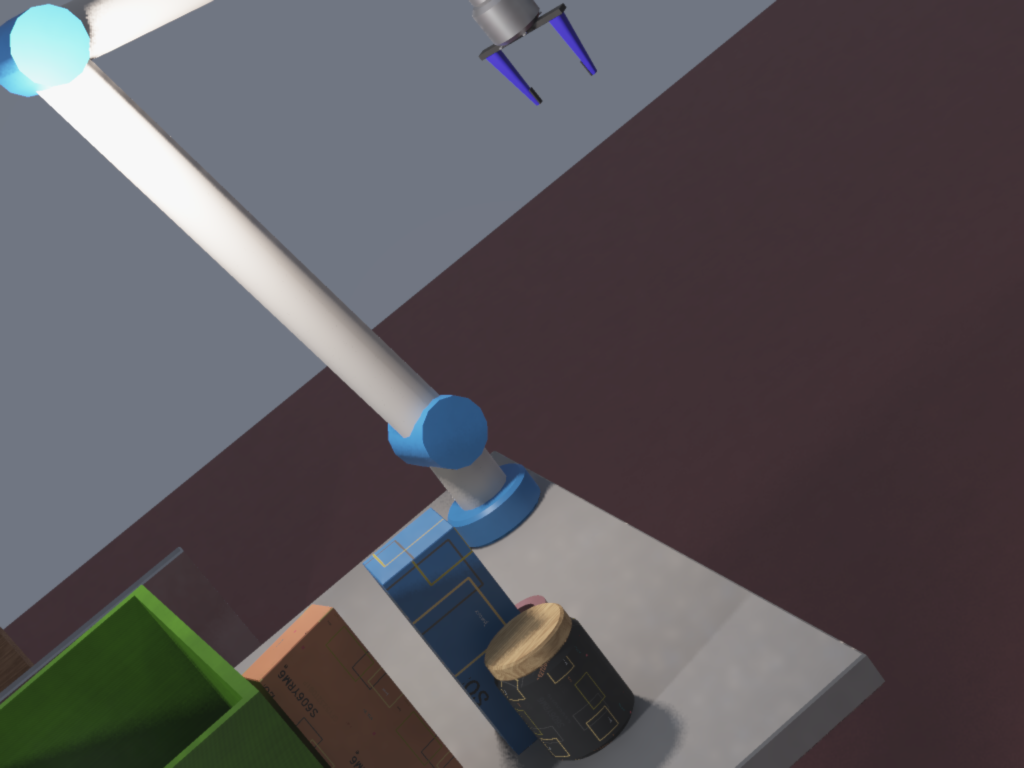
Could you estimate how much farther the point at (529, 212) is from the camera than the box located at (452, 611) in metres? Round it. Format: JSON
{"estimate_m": 4.7}
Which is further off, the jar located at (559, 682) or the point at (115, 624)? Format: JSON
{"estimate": "point at (115, 624)"}
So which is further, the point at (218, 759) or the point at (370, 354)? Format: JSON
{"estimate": "point at (370, 354)"}
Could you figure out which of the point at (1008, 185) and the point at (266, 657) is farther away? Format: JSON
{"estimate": "point at (1008, 185)"}
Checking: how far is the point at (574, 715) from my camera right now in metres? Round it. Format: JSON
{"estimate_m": 1.6}
